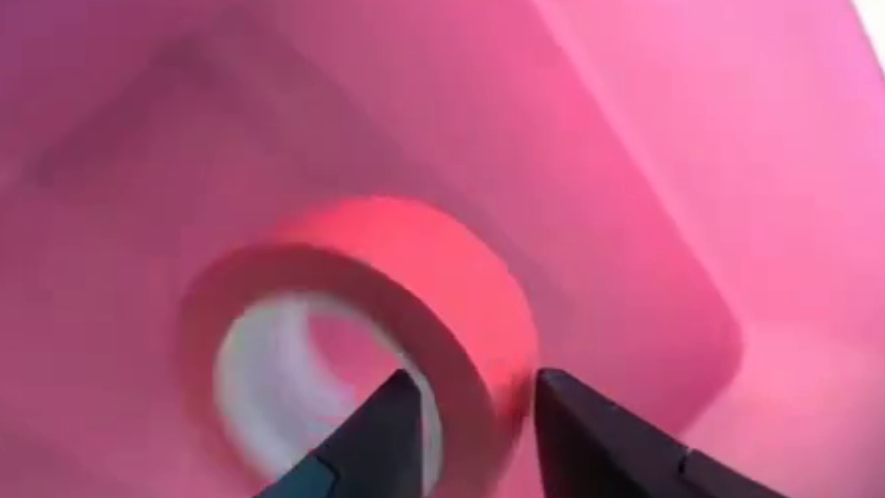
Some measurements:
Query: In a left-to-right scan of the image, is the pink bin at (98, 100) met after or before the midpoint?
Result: before
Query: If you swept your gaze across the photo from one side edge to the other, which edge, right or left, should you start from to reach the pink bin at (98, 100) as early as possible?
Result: left
